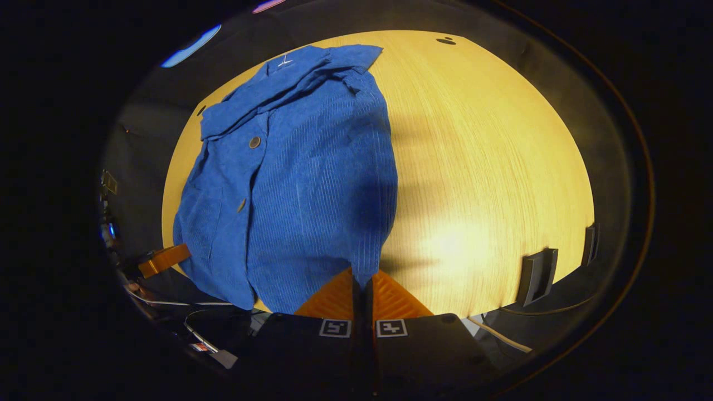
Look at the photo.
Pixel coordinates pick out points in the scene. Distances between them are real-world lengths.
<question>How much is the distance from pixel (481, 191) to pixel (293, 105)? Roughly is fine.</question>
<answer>29 centimeters.</answer>
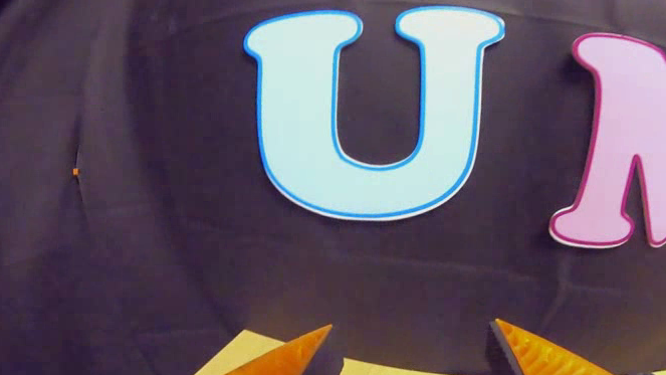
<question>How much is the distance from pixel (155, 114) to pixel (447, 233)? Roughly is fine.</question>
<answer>64 centimeters.</answer>
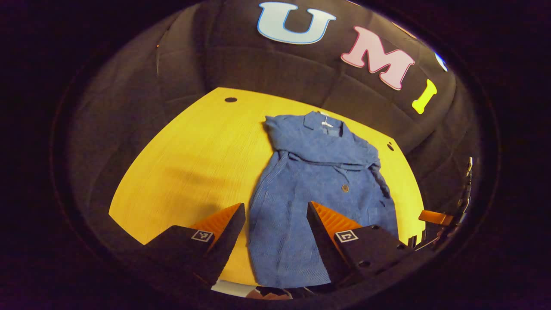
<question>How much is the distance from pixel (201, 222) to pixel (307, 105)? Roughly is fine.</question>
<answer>66 centimeters.</answer>
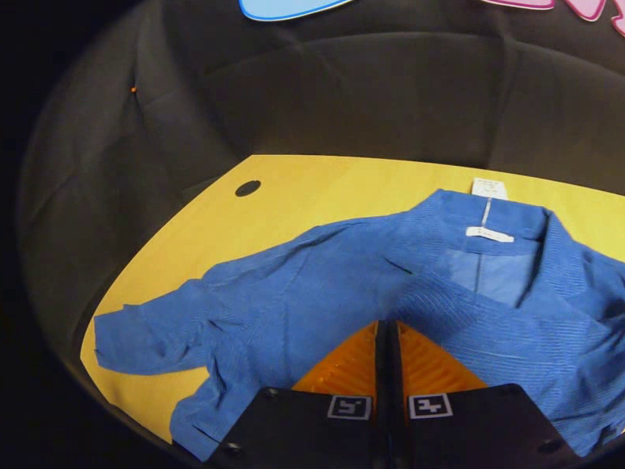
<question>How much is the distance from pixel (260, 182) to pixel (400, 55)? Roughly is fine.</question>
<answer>36 centimeters.</answer>
